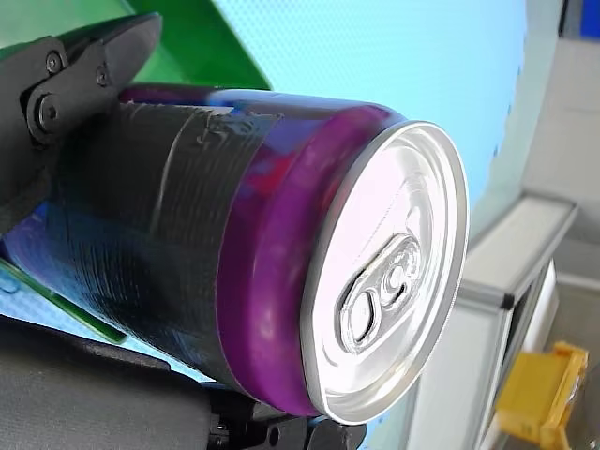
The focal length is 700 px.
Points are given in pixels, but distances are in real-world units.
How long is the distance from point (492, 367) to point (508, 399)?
0.996ft

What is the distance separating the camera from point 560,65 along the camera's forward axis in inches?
86.32

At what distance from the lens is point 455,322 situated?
157.3 cm

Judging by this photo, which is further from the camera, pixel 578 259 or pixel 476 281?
pixel 578 259

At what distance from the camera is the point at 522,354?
1.767 meters

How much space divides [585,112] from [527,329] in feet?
2.681

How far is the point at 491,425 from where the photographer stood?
1775mm

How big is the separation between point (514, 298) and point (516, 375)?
0.389 metres

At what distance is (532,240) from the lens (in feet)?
6.003

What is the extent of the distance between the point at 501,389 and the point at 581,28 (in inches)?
52.95

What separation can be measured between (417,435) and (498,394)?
10.24 inches

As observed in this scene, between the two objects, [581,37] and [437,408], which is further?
[581,37]

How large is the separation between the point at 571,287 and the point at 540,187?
364 mm

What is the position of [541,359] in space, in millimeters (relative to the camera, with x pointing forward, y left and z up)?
(1718, -759, -460)

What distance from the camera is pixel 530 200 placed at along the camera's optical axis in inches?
83.84

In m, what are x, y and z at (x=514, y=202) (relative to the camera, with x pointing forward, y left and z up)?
(2.114, -0.792, -0.014)

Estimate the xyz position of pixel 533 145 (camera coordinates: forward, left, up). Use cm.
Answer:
(218.8, -90.2, 18.1)

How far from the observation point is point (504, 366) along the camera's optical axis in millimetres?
1707

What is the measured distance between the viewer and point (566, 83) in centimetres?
216.1

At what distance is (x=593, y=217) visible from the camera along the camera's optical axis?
6.818ft
